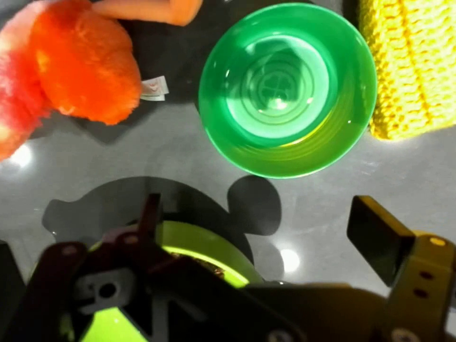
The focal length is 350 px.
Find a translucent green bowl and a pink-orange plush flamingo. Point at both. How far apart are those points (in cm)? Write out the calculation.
Translucent green bowl: pixel (288, 166), depth ≈ 27.0 cm
Pink-orange plush flamingo: pixel (83, 61), depth ≈ 22.2 cm
Gap in the image plane ≈ 15.7 cm
Depth gap = 27.0 - 22.2 = 4.8 cm
Straight-line distance = sqrt(gap in the image plane^2 + depth gap^2) = sqrt(15.7^2 + 4.8^2) = 16.4 cm
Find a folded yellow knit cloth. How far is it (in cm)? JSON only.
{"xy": [425, 67], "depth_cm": 22.7}
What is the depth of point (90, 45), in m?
0.222
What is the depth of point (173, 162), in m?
0.313
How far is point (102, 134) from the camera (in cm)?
30.9
